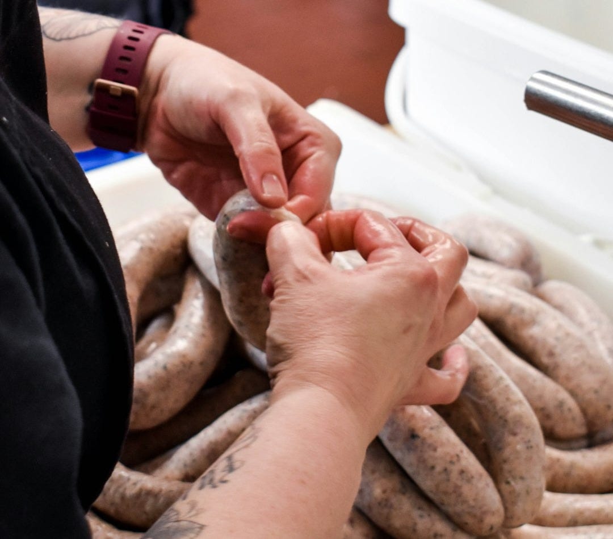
The camera is separated from the maroon watch strap by fifty-two centimetres.
As far as I can tell, the watch buckle is fifty-two centimetres from the camera.
The depth at the raw sausage link at (507, 436) is fifty-one centimetres.
The distance between the lens and point (313, 134) is fifty-one centimetres.
Point (579, 168) is at a depth of sixty-five centimetres.
Seen from the camera, point (578, 173) lies at a depth of sixty-five centimetres.
Along the camera's viewing axis, point (589, 372) is fifty-six centimetres out.
